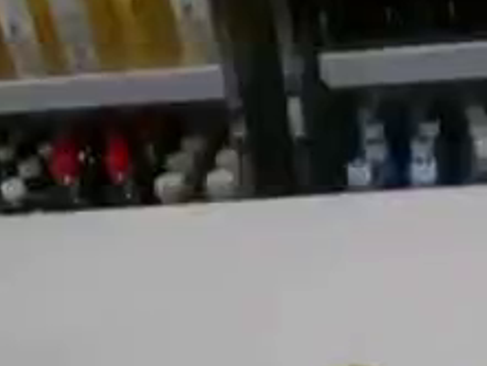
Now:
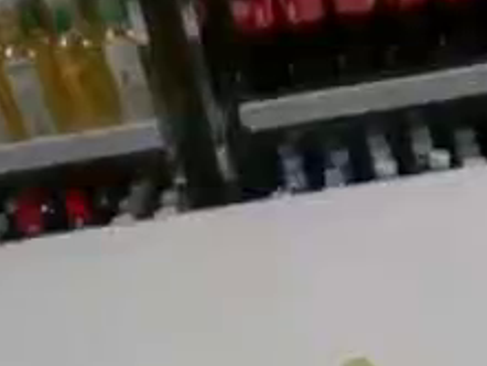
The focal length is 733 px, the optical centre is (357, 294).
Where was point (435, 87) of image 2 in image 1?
out of view
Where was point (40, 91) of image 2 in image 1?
[86, 17]
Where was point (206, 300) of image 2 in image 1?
[271, 356]
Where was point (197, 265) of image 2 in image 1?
[260, 288]
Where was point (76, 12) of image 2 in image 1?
out of view
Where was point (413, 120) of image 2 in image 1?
out of view
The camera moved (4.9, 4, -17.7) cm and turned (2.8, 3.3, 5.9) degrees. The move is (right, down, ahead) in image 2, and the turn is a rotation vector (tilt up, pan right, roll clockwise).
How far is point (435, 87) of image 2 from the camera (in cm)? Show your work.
Match in image 1: out of view, so can't triangulate
Depth by eye ≈ 102.3 cm
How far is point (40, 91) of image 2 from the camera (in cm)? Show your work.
Match in image 1: (86, 17)
Lens distortion: small
Corrected for the turn = (86, 17) rotated by (-2.8, -3.3, -5.9) degrees = (16, 83)
Disparity in x = 16 - 40 = -24 px
Pixels from centre = 16 - 357 = -341 px
Depth = (focal length × move right - pixels from centre × move ahead) / disparity = (733 × 4.9 - (-341) × (-17.7)) / (-24) = (3591.7 - 6035.7) / (-24) = -2444 / (-24) = 101.8 cm
